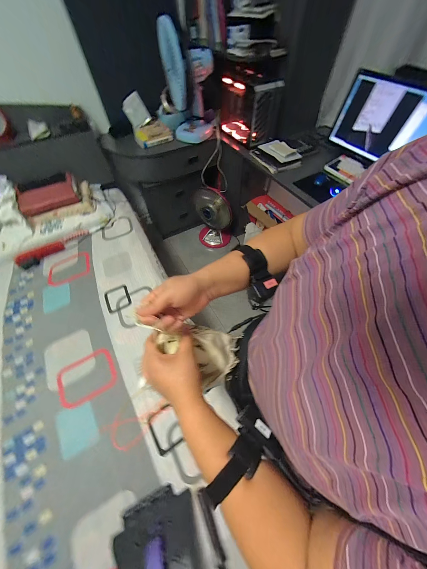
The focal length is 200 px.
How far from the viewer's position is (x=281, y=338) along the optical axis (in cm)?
25.2

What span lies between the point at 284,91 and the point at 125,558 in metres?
2.06

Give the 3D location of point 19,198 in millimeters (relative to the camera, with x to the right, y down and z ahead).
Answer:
(-1166, -517, 1229)

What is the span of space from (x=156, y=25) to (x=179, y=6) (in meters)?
0.82

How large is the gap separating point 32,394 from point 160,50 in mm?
1783

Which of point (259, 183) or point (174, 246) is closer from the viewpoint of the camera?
point (259, 183)

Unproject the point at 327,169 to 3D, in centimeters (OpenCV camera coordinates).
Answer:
(62.3, -62.8, 112.1)

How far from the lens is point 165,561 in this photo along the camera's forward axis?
20.14 inches

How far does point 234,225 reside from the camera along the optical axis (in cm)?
189.4

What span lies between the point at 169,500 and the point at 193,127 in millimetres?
1941

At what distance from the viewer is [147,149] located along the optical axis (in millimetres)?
1353

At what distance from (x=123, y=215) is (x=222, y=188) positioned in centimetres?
88.6

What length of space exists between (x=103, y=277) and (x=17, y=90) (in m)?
1.21

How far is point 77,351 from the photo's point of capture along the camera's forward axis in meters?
0.90

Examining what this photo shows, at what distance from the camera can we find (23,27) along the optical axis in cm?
94.9

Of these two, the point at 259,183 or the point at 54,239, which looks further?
the point at 259,183

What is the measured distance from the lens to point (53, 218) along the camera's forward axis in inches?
49.45

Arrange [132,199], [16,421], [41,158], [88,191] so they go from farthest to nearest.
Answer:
1. [132,199]
2. [41,158]
3. [88,191]
4. [16,421]

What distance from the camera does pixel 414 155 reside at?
188 mm

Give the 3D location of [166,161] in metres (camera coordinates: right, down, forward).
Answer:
(-0.327, -0.862, 1.430)

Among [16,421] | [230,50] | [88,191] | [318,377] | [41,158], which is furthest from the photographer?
[41,158]

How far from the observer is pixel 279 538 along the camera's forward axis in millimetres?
209
